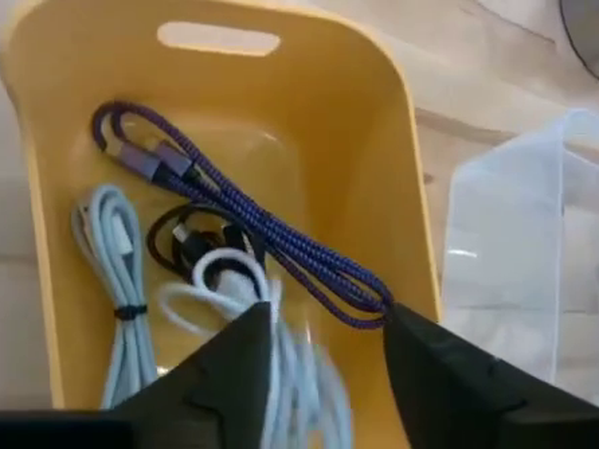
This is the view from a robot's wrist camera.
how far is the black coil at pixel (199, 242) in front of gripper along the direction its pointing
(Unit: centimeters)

About 8.8 cm, forward only.

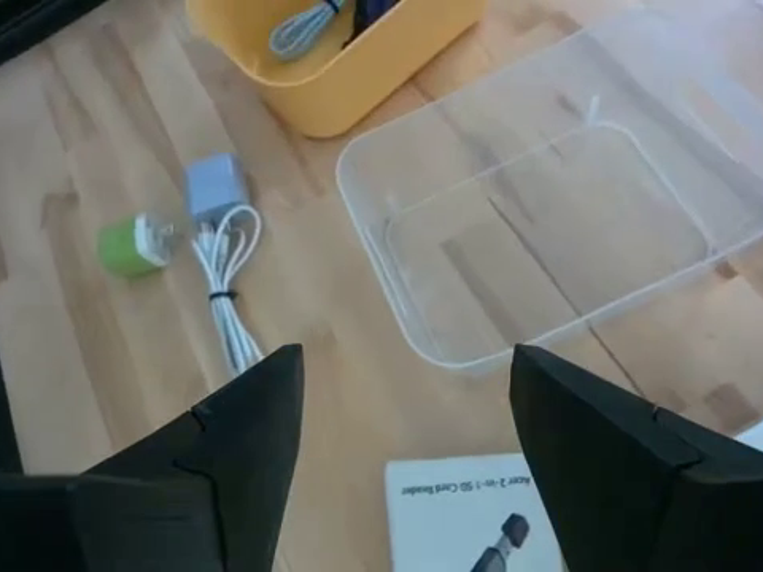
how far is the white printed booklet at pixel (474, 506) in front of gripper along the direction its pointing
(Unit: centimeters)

About 11.5 cm, forward only.

